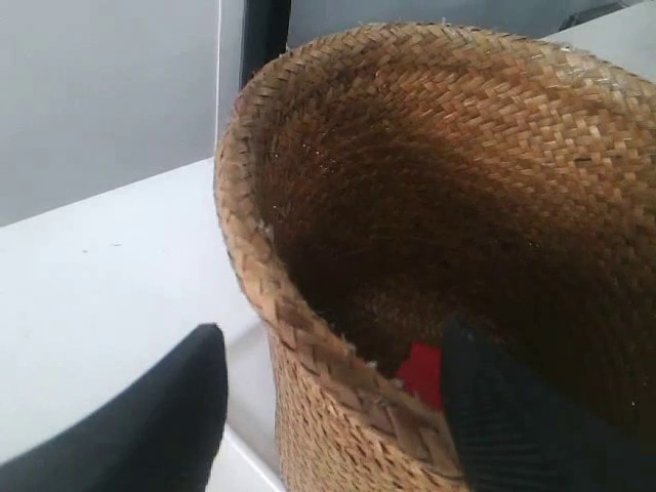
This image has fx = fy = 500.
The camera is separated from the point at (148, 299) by 0.417m.
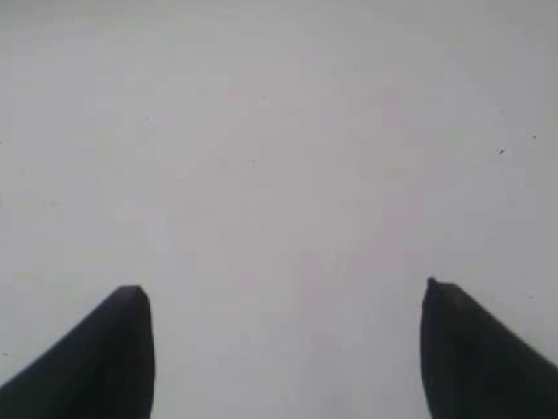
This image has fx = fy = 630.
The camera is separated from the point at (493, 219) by 0.315m.
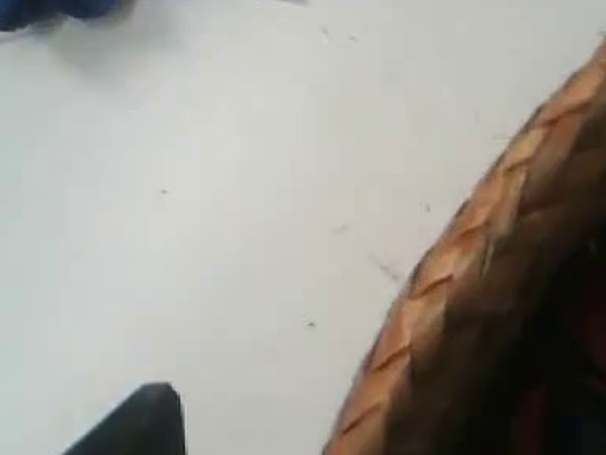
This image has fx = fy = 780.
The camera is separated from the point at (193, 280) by 0.337m.
